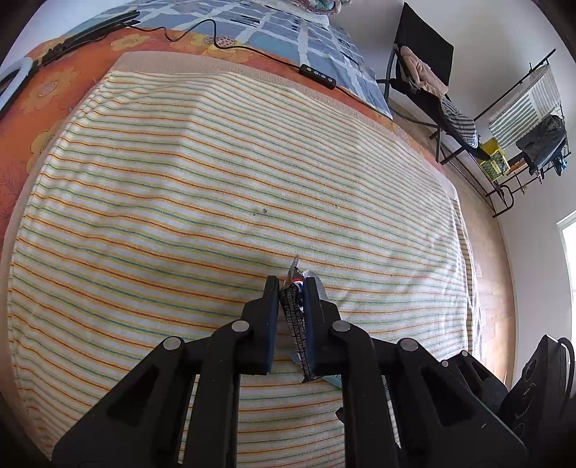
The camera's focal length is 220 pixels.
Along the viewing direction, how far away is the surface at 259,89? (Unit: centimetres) About 20.1cm.
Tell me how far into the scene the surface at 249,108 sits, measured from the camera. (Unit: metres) It's about 0.187m away.
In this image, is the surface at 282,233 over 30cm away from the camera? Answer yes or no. no
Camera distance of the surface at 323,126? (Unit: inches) 8.9in or so.
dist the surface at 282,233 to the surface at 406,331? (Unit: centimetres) roughly 15.4cm
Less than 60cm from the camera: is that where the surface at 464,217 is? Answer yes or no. no
